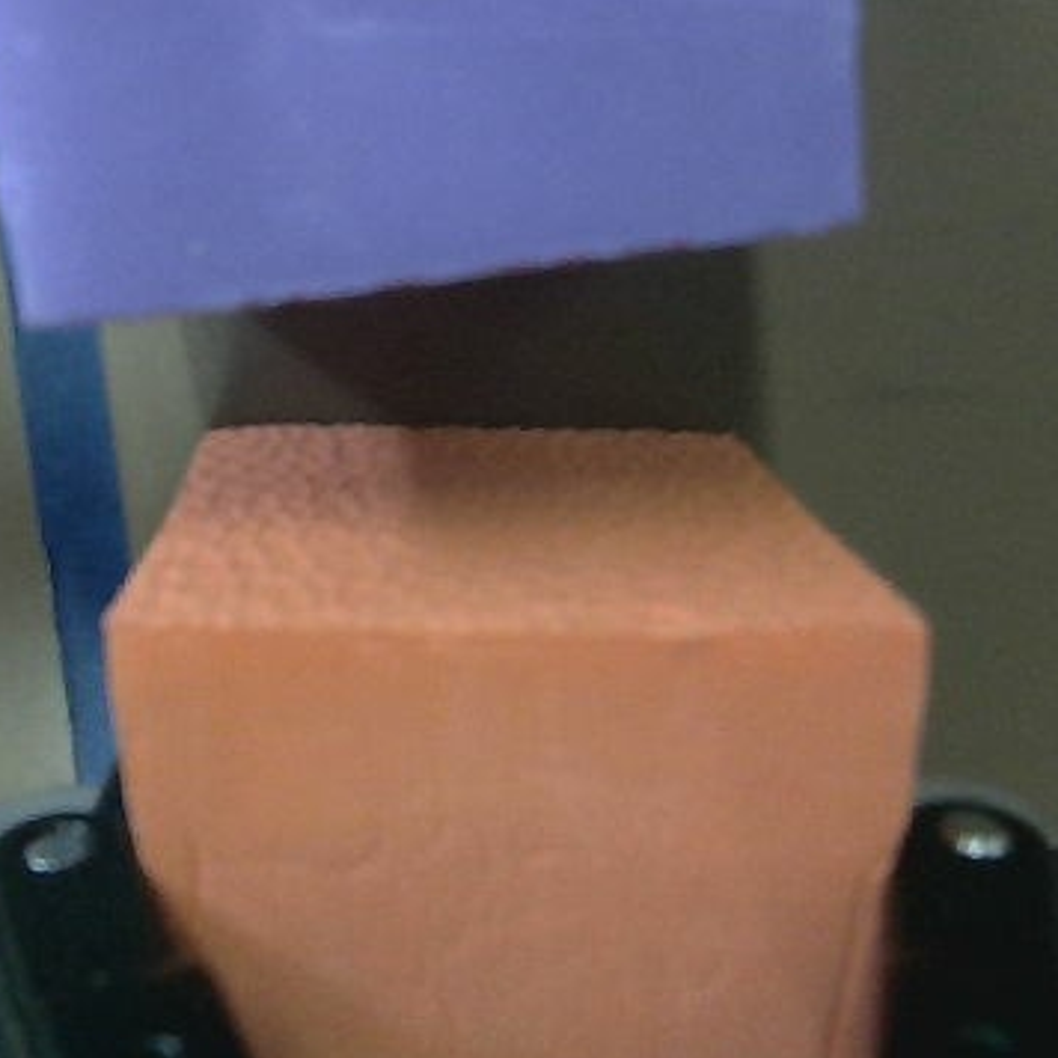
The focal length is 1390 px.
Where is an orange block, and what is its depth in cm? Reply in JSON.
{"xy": [521, 729], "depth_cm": 10.1}
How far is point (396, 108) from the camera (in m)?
0.09
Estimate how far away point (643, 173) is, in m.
0.09
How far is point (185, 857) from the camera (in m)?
0.10
